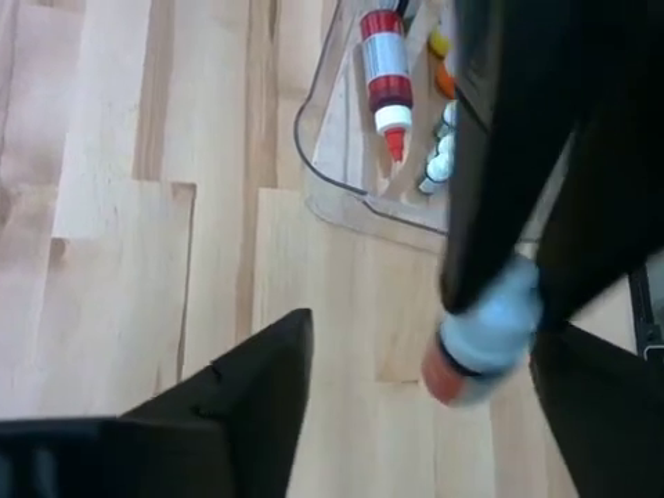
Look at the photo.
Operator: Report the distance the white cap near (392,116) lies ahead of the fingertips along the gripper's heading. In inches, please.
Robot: Close to 10.0 in.
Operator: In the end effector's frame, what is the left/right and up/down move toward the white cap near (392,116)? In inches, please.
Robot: You'd move 0.2 in left and 1.5 in up.
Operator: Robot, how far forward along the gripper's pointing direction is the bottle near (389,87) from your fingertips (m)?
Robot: 0.261 m forward.
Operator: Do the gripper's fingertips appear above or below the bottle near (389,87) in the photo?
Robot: The gripper's fingertips appear below the bottle near (389,87) in the photo.
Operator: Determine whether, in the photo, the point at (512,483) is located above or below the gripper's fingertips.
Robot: The point at (512,483) appears below the gripper's fingertips in the photo.
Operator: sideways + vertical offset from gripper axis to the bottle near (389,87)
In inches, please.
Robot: Go 0.3 in left and 2.3 in up.
